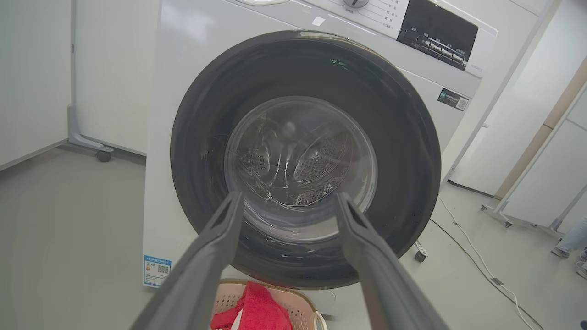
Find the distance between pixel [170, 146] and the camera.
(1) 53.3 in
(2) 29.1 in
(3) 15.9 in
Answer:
(3) 15.9 in
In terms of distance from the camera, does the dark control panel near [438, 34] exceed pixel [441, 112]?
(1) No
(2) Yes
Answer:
(1) No
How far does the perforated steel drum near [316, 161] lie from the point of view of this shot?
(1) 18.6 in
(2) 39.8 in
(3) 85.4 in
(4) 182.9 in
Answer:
(1) 18.6 in
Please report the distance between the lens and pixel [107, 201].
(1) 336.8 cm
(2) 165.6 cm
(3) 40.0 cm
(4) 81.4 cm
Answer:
(4) 81.4 cm
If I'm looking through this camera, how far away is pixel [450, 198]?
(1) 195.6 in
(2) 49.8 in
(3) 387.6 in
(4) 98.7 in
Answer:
(4) 98.7 in
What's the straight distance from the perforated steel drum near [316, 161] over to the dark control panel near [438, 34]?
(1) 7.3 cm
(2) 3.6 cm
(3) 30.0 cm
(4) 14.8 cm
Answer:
(3) 30.0 cm
